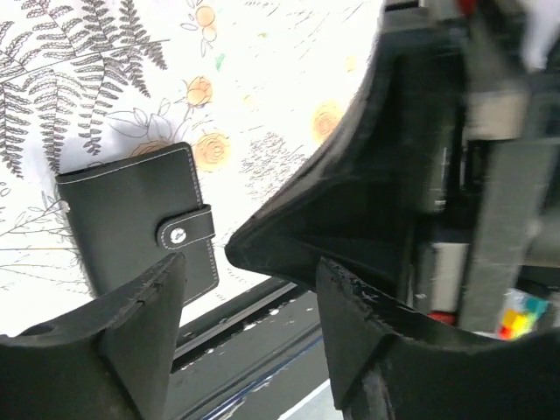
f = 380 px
Moving straight along its axis, the tool tip reaches the level of the wallet after 6 cm.
The lateral shift required before the jaws line up with the wallet is 6 cm left.
